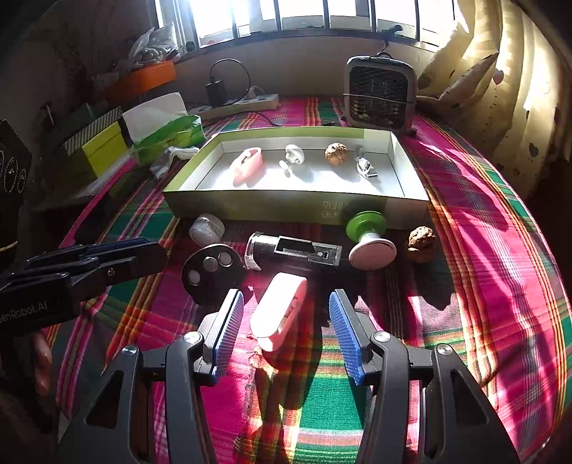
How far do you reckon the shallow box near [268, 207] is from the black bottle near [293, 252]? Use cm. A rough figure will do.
Roughly 5cm in a straight line.
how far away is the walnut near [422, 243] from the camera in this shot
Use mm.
134mm or so.
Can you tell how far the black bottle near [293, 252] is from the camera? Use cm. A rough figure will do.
Approximately 15cm.
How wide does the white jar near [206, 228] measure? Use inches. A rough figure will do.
roughly 1in
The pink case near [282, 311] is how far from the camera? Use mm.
The pink case near [282, 311] sits about 116mm away.
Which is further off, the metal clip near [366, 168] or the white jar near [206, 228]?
The more distant is the metal clip.
